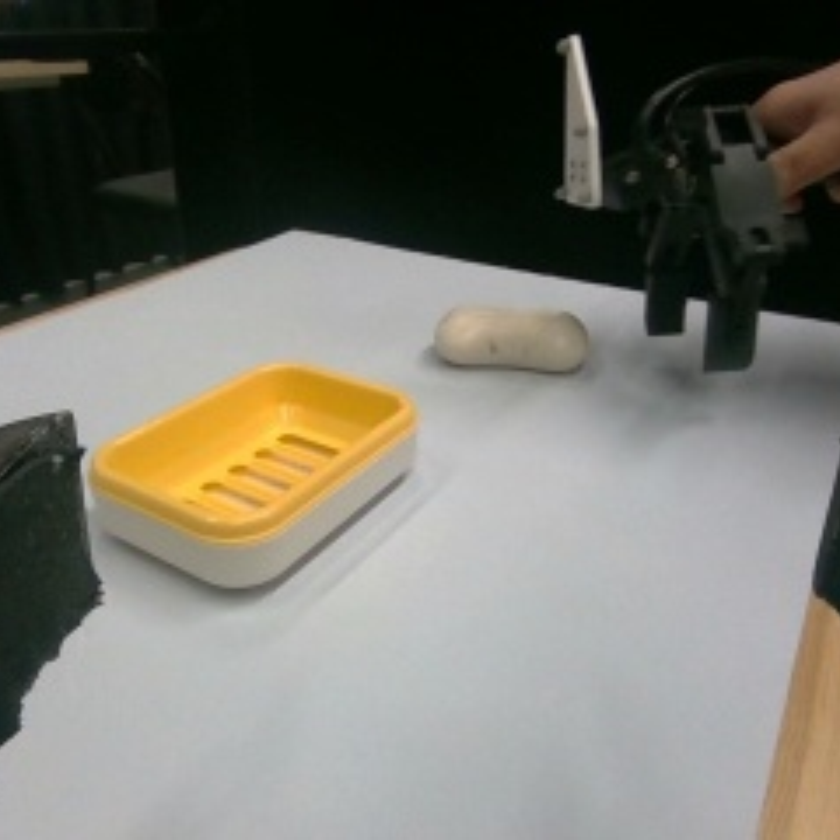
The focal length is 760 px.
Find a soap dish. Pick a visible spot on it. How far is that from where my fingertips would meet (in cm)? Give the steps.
Where the fingertips would meet: pixel (446, 470), depth ≈ 11.4 cm
Soap dish: pixel (253, 460), depth ≈ 35.5 cm
Forward = object depth − fingertip depth = 35.5 − 11.4 = 24.1 cm
Right of the fingertips ≈ -6.9 cm
Down from the fingertips ≈ 1.1 cm
Distance = √(forward² + right² + down²) = √(24.1² + (-6.9)² + 1.1²) = 25.1 cm
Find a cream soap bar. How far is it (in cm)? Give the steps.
Location: (512, 341)
Edges: (436, 334), (590, 343)
Apparent span = √((590 − 436)² + (343 − 334)²) = 154 px
Real span ≈ 9.3 cm
Distance from the camera = focal length × real span ÷ apparent span = 760 × 9.3 ÷ 154 = 45.9 cm
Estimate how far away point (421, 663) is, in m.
0.26
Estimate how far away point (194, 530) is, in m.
0.27
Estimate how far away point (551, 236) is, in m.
0.91
